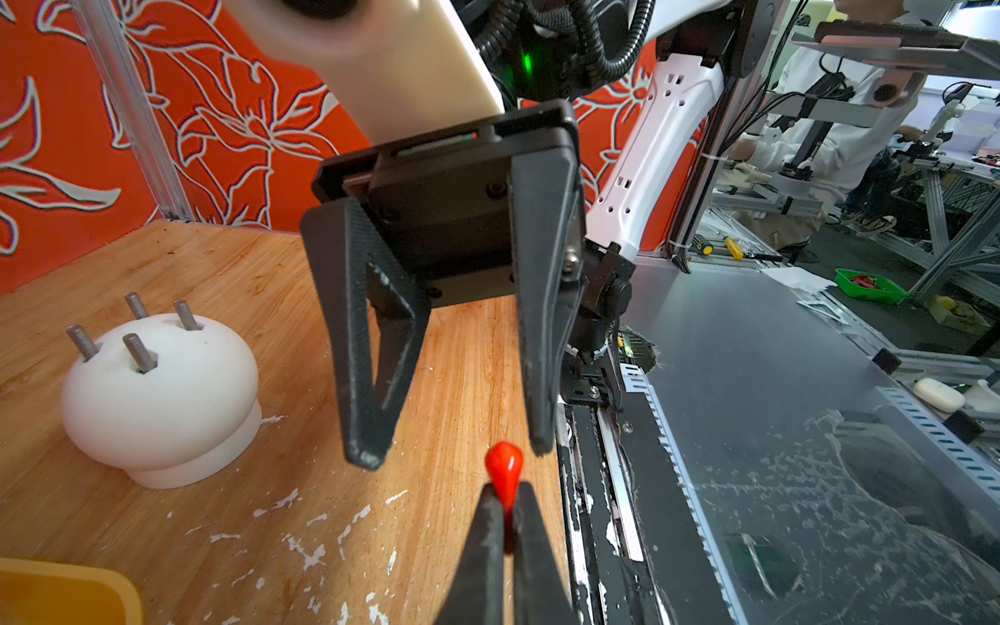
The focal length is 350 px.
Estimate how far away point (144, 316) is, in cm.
28.4
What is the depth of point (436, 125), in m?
0.127
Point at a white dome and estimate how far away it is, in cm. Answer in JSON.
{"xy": [157, 395], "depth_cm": 25.9}
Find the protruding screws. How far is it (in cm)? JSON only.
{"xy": [139, 352], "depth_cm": 24.8}
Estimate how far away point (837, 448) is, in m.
0.399
